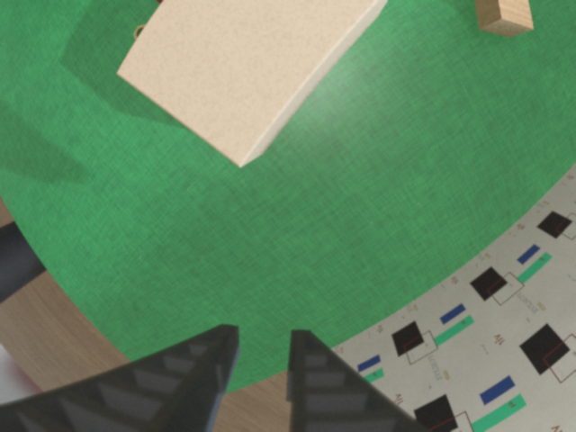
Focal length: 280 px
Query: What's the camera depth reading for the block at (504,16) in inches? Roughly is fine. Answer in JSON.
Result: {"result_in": 3}
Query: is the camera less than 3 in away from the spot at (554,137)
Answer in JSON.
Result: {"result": false}
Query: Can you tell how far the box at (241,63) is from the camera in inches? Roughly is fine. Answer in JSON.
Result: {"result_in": 3}
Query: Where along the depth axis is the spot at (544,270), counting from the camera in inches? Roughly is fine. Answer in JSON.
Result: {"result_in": 11}
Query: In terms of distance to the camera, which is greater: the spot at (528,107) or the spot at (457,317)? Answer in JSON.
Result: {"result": "spot at (457,317)"}
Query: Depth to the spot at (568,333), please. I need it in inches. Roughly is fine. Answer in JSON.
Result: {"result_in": 8}
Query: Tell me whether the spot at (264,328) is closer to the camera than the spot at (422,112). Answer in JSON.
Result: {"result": false}
